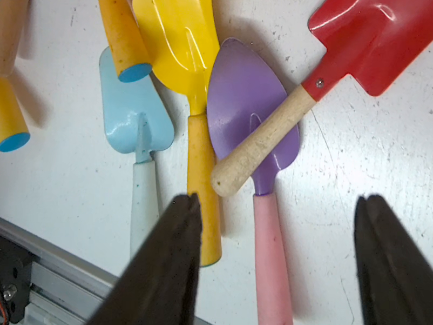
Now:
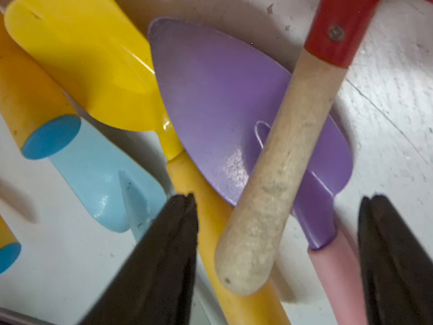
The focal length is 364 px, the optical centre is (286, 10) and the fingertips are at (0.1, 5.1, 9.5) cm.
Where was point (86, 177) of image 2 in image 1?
[117, 107]
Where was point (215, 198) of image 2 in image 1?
[209, 147]
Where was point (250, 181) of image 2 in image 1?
[248, 138]
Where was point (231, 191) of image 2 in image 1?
[220, 146]
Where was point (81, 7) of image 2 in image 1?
[183, 10]
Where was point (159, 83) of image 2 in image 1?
[212, 70]
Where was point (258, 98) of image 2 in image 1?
[262, 100]
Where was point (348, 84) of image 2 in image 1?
[311, 112]
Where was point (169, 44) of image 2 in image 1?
[230, 52]
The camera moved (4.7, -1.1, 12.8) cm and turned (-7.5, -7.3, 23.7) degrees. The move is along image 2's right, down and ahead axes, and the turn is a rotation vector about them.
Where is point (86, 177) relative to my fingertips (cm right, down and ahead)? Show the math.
Match in image 1: (117, 107)
Lens distortion: small
Without the rotation = (117, 107) rotated by (7.5, 7.3, -23.7) degrees = (213, 101)
Shift in x = 213 − 86 = 127 px
Pixels from centre = 213 − 286 = -73 px
Depth = (focal length × move right − pixels from centre × move ahead) ÷ shift = (364 × 4.7 − (-73) × 12.8) ÷ 127 = (1710.8 − (-934.4)) ÷ 127 = 2645.2 ÷ 127 = 20.8 cm
Right of the camera ≈ -11.4 cm
Down from the camera ≈ 8.9 cm
From the fingertips = (right, down, depth) − fingertips = (-11.4, 8.9, 20.8) − (0.1, 5.1, 9.5) = (-11.5, 3.8, 11.3) cm
Between the fingers? no
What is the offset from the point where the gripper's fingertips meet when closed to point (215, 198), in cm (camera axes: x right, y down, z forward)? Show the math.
Match in image 1: (209, 147)
Lens distortion: small
Without the rotation = (209, 147) rotated by (7.5, 7.3, -23.7) degrees = (306, 104)
Shift in y = 104 − 198 = -94 px
Pixels from centre = 104 − 10 = 94 px
Depth = (focal length × move down − pixels from centre × move ahead) ÷ shift = (364 × (-1.1) − 94 × 12.8) ÷ (-94) = (-400.4 − 1203.2) ÷ (-94) = -1603.6 ÷ (-94) = 17.1 cm
Right of the camera ≈ -3.3 cm
Down from the camera ≈ 8.2 cm
From the fingertips = (right, down, depth) − fingertips = (-3.3, 8.2, 17.1) − (0.1, 5.1, 9.5) = (-3.4, 3.1, 7.6) cm
Between the fingers? no
